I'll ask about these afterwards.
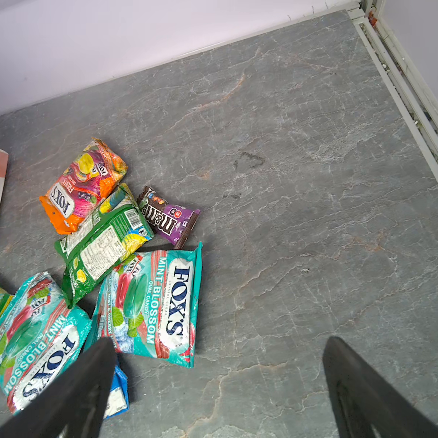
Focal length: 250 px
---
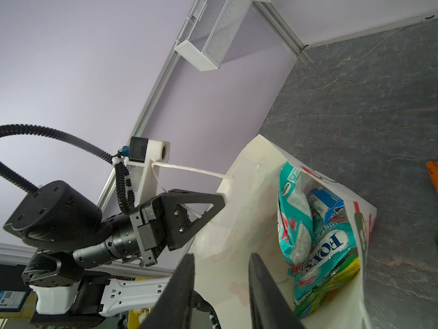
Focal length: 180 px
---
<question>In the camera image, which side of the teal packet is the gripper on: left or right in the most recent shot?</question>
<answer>left</answer>
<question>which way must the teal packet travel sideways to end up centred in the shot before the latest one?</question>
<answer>right</answer>
